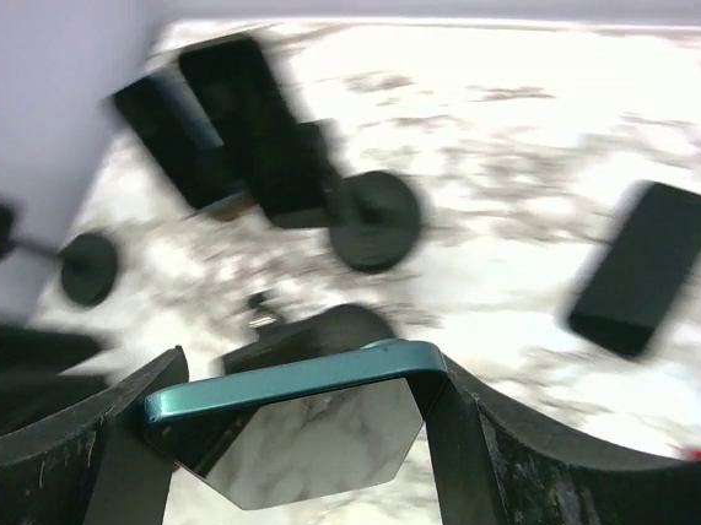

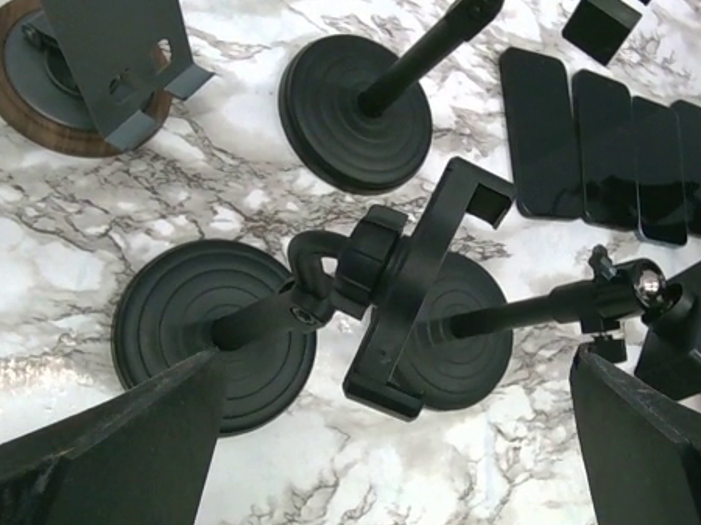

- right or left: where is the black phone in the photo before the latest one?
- left
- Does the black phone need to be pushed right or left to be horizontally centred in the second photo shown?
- left
